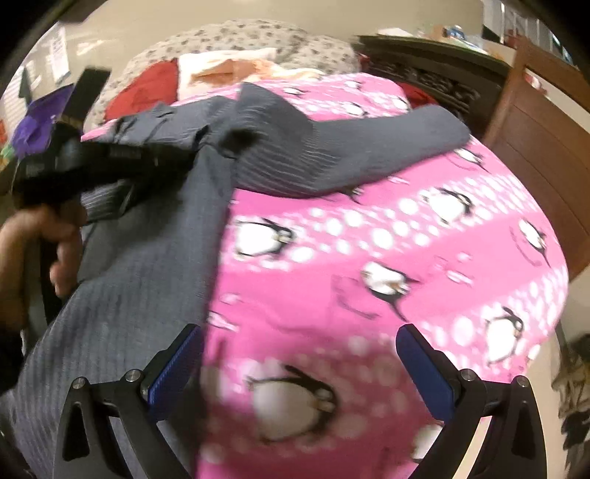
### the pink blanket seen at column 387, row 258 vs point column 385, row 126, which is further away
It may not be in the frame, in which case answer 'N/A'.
point column 385, row 126

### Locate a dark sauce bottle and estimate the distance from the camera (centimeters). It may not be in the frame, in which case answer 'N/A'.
N/A

